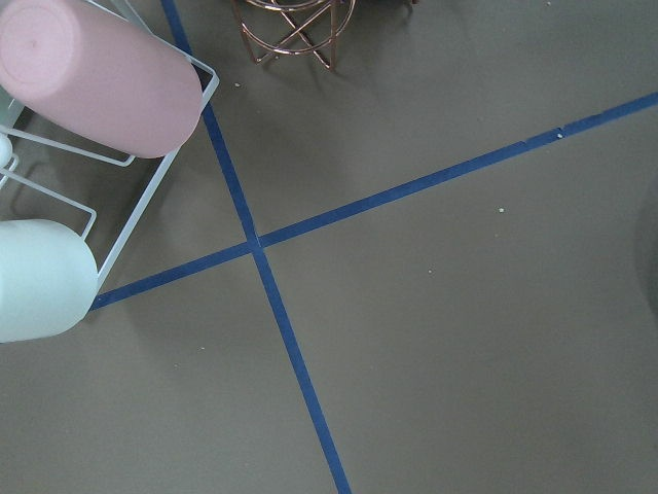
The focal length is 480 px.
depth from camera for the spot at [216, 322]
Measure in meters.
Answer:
Its depth is about 0.388 m.
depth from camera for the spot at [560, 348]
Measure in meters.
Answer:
Its depth is about 0.389 m.
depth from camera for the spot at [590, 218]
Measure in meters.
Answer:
Its depth is about 0.390 m.
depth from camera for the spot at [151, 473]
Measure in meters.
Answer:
Its depth is about 0.386 m.
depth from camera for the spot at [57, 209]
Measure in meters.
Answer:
Its depth is about 0.387 m.
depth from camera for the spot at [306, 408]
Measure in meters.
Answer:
Its depth is about 0.387 m.
